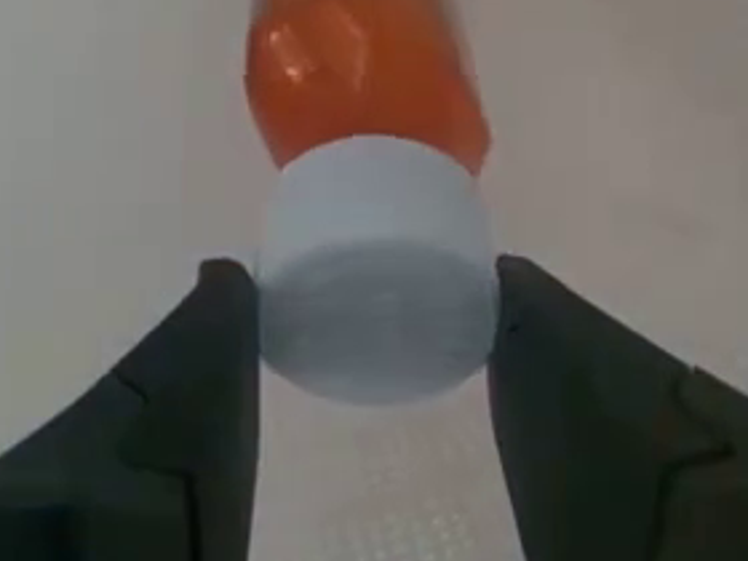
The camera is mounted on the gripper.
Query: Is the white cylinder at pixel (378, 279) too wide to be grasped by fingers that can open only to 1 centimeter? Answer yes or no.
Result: Yes
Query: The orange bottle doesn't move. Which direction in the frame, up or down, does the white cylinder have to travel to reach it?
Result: Up
